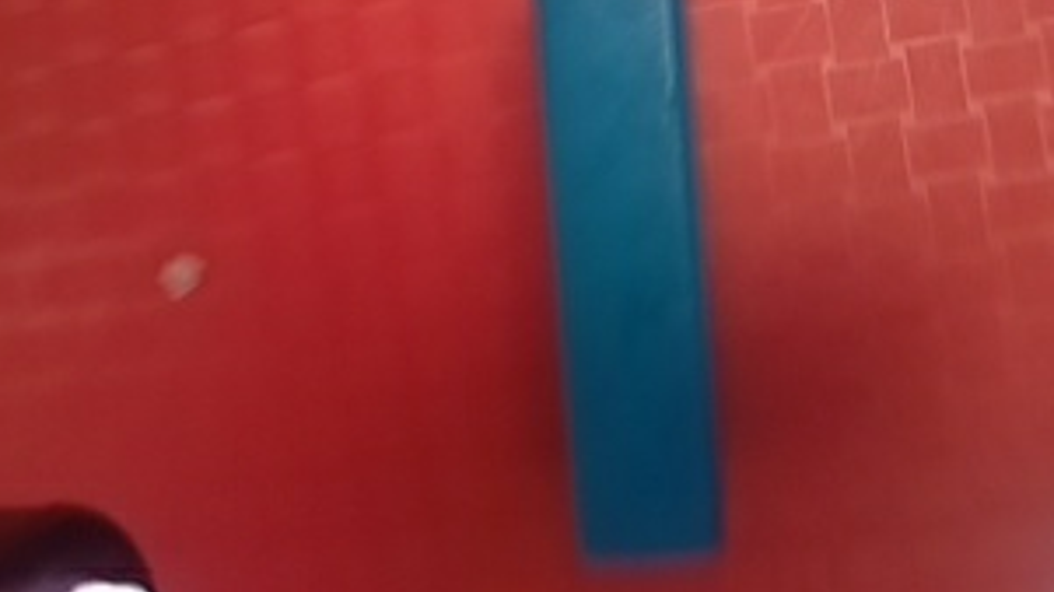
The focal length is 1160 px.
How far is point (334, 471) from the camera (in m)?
0.147
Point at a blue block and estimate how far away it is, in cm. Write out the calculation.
Location: (611, 8)
Edge pixels: (554, 263), (701, 251)
Size in pixels = √((701 - 554)² + (263 - 251)²) = 147 px
Actual size ≈ 1.5 cm
Distance = focal length · actual size / size in pixels = 1160 · 1.5 / 147 = 11.8 cm
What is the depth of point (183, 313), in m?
0.148
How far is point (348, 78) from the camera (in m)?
0.145
